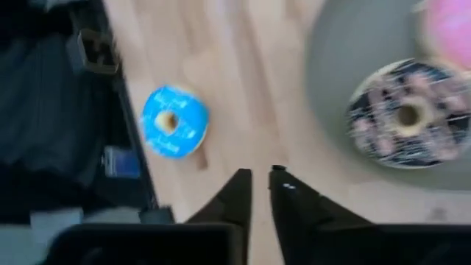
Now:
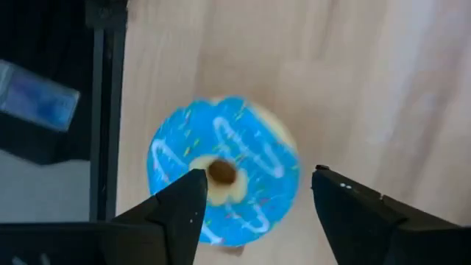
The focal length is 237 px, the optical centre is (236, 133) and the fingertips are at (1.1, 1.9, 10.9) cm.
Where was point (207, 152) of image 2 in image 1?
[160, 110]
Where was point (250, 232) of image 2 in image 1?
[187, 139]
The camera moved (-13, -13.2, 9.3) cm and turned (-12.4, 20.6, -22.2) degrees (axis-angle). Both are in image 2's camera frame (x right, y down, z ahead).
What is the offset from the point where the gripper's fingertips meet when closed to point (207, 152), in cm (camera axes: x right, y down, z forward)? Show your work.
In image 1: (160, 110)
Lens distortion: small
With the camera's turn undone = (160, 110) rotated by (12.4, -20.6, 22.2) degrees = (72, -9)
Disparity in y = -9 − 152 = -161 px
Pixels from centre = -9 − 133 = -142 px
Depth = (focal length × move down − pixels from centre × move ahead) / disparity = (237 × (-13.2) − (-142) × 9.3) / (-161) = (-3128.4 − (-1320.6)) / (-161) = -1807.8 / (-161) = 11.2 cm
Right of the camera = (x − centre x) × depth / focal length = (207 − 236) × 11.2 / 237 = -1.4 cm
Down from the camera = (y − centre y) × depth / focal length = (152 − 133) × 11.2 / 237 = 0.9 cm
From the fingertips = (right, down, depth) − fingertips = (-1.4, 0.9, 11.2) − (1.1, 1.9, 10.9) = (-2.5, -1.0, 0.3) cm
Between the fingers? maybe
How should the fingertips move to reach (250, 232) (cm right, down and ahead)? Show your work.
In image 1: (187, 139)
Lens distortion: small
With the camera's turn undone = (187, 139) rotated by (12.4, -20.6, 22.2) degrees = (98, 43)
Disparity in y = 43 − 232 = -189 px
Pixels from centre = 43 − 133 = -90 px
Depth = (focal length × move down − pixels from centre × move ahead) / disparity = (237 × (-13.2) − (-90) × 9.3) / (-189) = (-3128.4 − (-837)) / (-189) = -2291.4 / (-189) = 12.1 cm
Right of the camera = (x − centre x) × depth / focal length = (250 − 236) × 12.1 / 237 = 0.7 cm
Down from the camera = (y − centre y) × depth / focal length = (232 − 133) × 12.1 / 237 = 5.1 cm
From the fingertips = (right, down, depth) − fingertips = (0.7, 5.1, 12.1) − (1.1, 1.9, 10.9) = (-0.4, 3.2, 1.2) cm
Between the fingers? no
